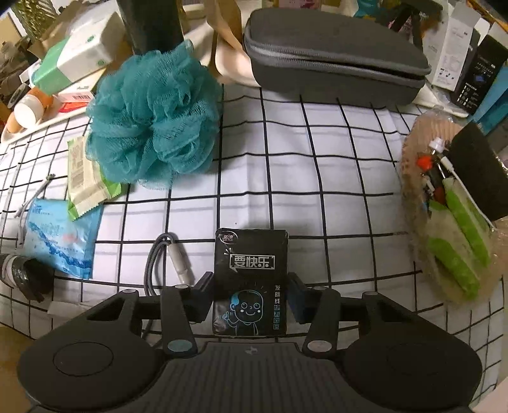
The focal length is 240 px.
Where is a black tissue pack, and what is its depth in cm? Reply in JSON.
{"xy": [250, 276], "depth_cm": 12.5}
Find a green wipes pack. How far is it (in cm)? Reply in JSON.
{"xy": [85, 178], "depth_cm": 19.0}
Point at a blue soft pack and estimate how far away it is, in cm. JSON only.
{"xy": [60, 238], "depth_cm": 18.5}
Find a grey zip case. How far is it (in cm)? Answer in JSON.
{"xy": [333, 53], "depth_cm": 16.7}
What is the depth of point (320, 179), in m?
0.21
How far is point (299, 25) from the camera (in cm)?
18.8
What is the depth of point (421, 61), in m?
0.16
